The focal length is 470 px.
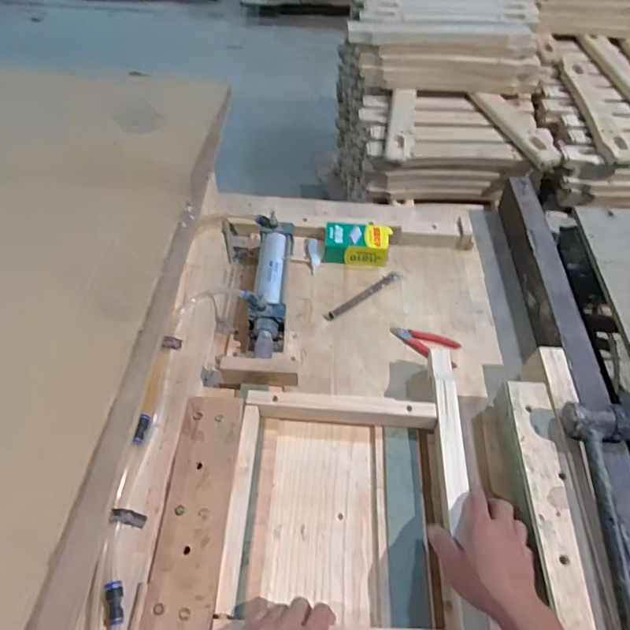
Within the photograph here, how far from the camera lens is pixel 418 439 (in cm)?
68.3

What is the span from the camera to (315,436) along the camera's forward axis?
0.69 m

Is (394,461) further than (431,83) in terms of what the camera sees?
No

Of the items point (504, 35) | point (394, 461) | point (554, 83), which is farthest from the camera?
point (554, 83)

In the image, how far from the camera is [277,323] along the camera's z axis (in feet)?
2.47

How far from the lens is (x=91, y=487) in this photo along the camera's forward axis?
1.637 feet

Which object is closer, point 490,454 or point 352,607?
point 352,607

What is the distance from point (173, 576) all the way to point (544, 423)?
0.52m

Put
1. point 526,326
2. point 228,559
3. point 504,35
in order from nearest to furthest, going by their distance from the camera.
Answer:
point 228,559, point 526,326, point 504,35

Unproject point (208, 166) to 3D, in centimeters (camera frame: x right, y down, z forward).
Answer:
(-18.8, -26.2, 82.4)

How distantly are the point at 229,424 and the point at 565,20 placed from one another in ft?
5.50

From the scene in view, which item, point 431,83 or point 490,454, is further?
point 431,83

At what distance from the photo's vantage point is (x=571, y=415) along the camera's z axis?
0.61m

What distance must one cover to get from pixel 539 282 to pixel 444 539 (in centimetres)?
46.6

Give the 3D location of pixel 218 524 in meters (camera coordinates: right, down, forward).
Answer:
(-0.117, 0.254, 0.567)

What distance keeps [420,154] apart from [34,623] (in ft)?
4.04

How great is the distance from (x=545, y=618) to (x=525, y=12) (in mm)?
1422

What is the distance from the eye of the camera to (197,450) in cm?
61.8

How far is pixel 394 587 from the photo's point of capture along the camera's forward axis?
1.877 feet

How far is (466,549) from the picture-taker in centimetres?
51.9

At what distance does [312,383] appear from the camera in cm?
75.8

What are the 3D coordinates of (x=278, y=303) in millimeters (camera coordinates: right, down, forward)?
(-61, -19, 775)

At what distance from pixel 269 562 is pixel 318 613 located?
4.36 inches
